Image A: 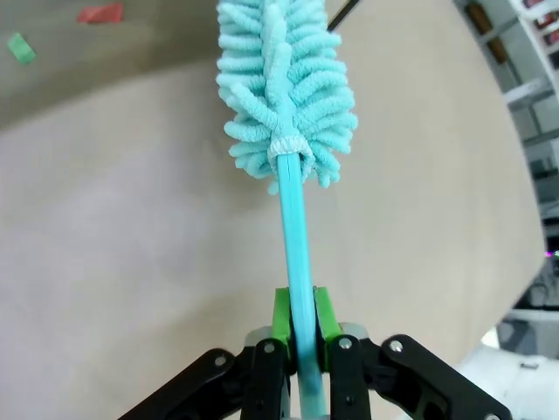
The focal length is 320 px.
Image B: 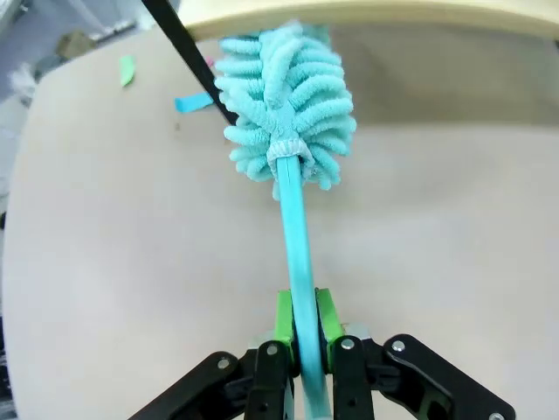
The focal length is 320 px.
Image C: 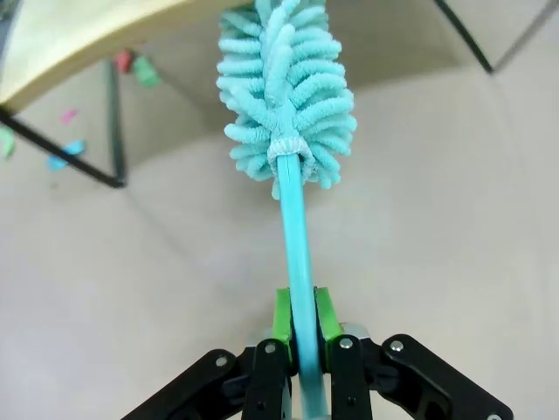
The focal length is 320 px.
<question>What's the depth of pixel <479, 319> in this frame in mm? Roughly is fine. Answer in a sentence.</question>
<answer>Its depth is about 231 mm.</answer>
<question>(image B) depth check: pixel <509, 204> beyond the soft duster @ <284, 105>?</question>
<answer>Yep.</answer>
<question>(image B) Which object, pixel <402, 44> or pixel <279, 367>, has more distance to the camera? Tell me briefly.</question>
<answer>Pixel <402, 44>.</answer>
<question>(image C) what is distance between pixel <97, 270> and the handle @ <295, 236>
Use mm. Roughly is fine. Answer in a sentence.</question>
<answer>It comes to 218 mm.</answer>
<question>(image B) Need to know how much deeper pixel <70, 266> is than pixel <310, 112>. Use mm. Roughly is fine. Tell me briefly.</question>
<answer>172 mm more distance.</answer>
